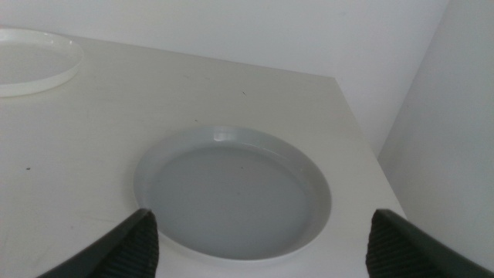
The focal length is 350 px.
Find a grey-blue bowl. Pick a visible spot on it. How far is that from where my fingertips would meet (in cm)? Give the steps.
Where the fingertips would meet: pixel (266, 231), depth ≈ 11.9 cm
Grey-blue bowl: pixel (234, 191), depth ≈ 34.2 cm
Ahead = object depth − fingertip depth = 34.2 − 11.9 = 22.3 cm
Right of the fingertips ≈ -1.9 cm
Down from the fingertips ≈ 2.1 cm
Straight-line distance = √(ahead² + right² + down²) = √(22.3² + (-1.9)² + 2.1²) = 22.5 cm
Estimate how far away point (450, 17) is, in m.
0.571
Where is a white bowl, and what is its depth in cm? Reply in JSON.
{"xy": [35, 59], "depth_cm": 50.4}
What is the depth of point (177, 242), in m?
0.284
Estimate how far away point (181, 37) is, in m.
0.602
